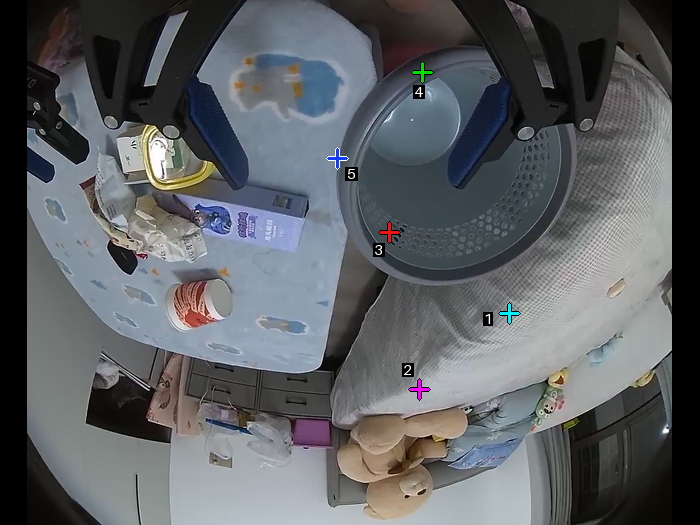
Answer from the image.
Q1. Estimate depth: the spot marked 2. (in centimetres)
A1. 55 cm

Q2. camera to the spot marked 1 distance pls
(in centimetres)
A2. 32 cm

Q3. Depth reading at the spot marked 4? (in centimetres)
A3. 13 cm

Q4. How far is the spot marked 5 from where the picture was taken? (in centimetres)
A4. 20 cm

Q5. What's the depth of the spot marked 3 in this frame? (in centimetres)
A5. 30 cm

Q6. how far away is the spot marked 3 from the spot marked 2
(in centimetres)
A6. 48 cm

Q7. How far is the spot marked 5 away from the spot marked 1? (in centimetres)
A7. 34 cm

